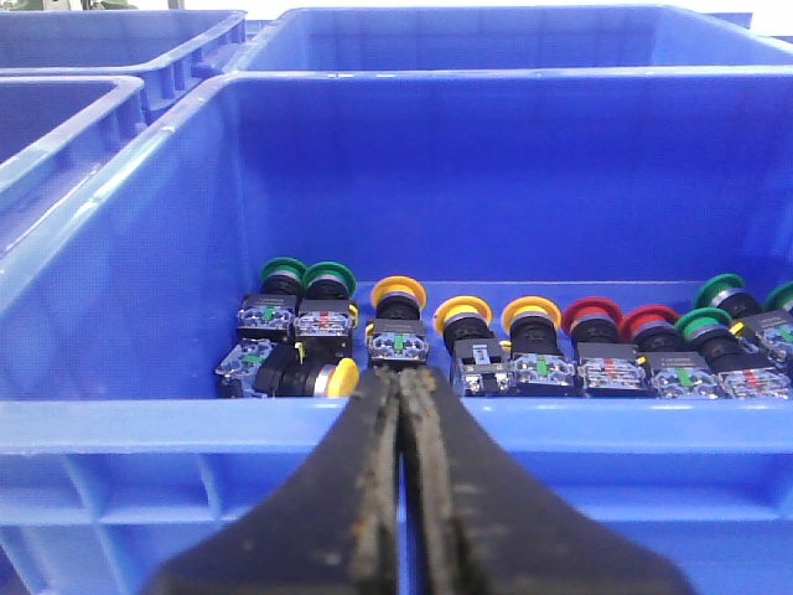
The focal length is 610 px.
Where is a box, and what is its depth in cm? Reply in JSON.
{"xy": [626, 186], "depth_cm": 42.4}
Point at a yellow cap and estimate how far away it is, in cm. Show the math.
Position in the image: (461, 304)
Edge pixels: (434, 318), (489, 306)
Size in the image = sqrt((489 - 434)^2 + (318 - 306)^2) = 56 px
True size ≈ 3.6 cm
Distance from the camera = focal length * true size / size in the image = 610 * 3.6 / 56 = 39.2 cm
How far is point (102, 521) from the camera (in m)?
0.155
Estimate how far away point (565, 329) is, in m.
0.396
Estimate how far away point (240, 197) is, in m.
0.404
